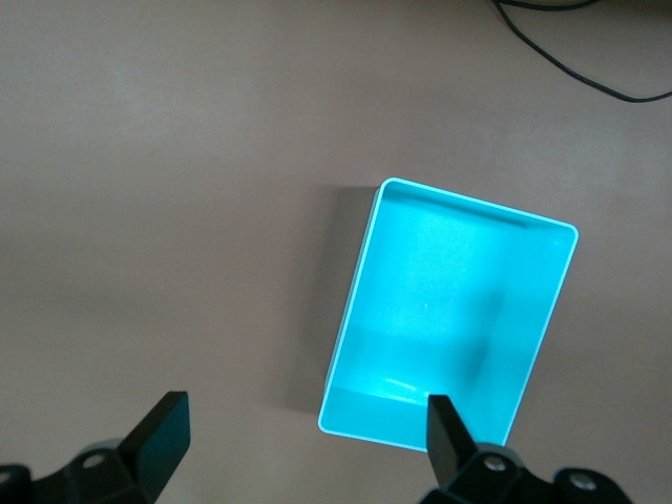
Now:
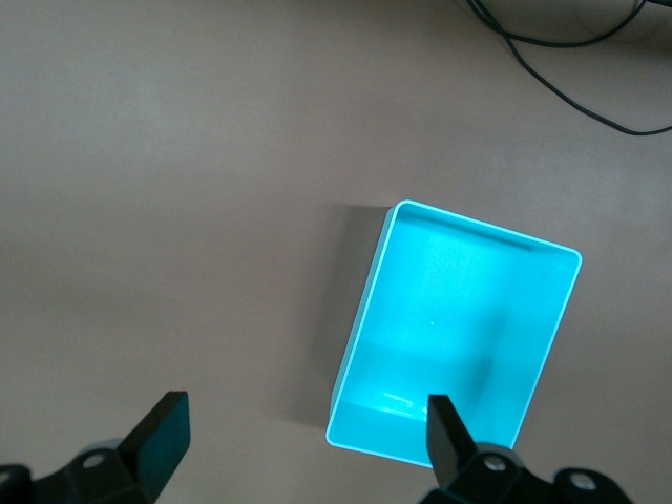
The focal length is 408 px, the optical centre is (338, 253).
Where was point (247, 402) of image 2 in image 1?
[239, 391]
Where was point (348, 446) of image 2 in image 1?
[340, 433]
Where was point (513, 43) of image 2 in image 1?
[504, 8]
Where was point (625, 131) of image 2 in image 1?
[623, 99]
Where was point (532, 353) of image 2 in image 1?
[528, 333]
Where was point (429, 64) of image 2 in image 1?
[415, 34]
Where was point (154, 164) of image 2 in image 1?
[132, 149]
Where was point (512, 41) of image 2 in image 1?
[503, 6]
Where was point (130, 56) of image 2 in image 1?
[100, 35]
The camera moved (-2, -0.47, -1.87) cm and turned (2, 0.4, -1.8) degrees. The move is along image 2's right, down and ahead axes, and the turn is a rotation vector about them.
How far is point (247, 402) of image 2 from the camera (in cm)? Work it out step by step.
Match in image 1: (239, 391)
Lens distortion: small
With the camera's turn undone = (239, 391) rotated by (-2, -0.4, 1.8) degrees = (230, 404)
Disparity in x = 230 - 247 = -17 px
Pixels from centre = 230 - 338 = -108 px
Depth = (focal length × move right - pixels from centre × move ahead) / disparity = (408 × (-2) - (-108) × (-1.87)) / (-17) = (-816 - 201.96) / (-17) = -1017.96 / (-17) = 59.9 cm
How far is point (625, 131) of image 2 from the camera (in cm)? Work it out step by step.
Match in image 1: (623, 99)
Lens distortion: small
With the camera's turn undone = (623, 99) rotated by (-2, -0.4, 1.8) degrees = (620, 125)
Disparity in y = 125 - 131 = -6 px, too small to triangulate
Depth by eye ≈ 57.4 cm
